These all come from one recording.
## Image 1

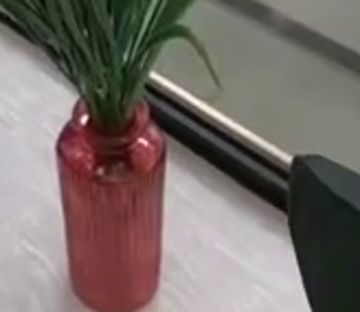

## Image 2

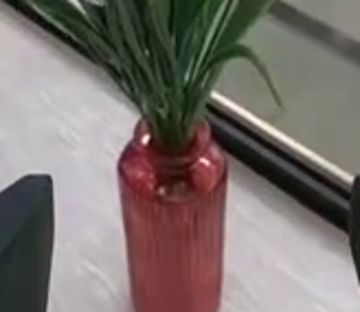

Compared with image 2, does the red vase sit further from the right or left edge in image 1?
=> Right
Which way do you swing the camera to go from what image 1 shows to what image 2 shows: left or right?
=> Left
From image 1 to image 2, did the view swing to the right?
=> No
